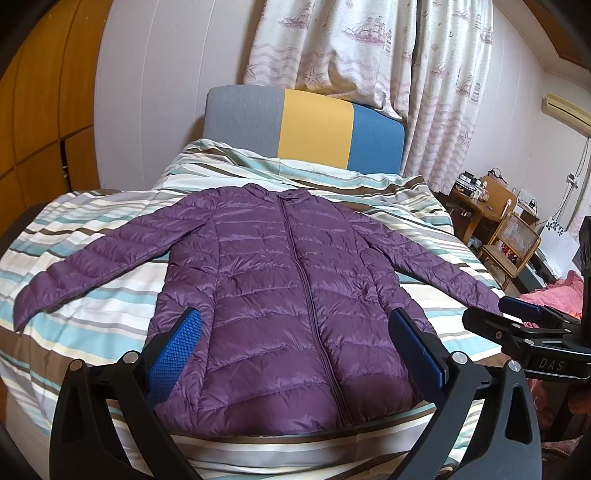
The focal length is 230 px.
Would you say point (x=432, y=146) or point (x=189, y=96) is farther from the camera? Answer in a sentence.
Measured from the camera, the farther of point (x=432, y=146) and point (x=189, y=96) is point (x=432, y=146).

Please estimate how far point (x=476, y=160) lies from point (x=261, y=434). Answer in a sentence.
The distance of point (x=476, y=160) from point (x=261, y=434) is about 235.1 cm.

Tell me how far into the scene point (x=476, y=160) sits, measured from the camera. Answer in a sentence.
The distance between the camera and point (x=476, y=160) comes out to 148.5 cm.

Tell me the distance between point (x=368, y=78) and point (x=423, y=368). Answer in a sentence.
The straight-line distance between point (x=368, y=78) and point (x=423, y=368) is 132.8 cm.

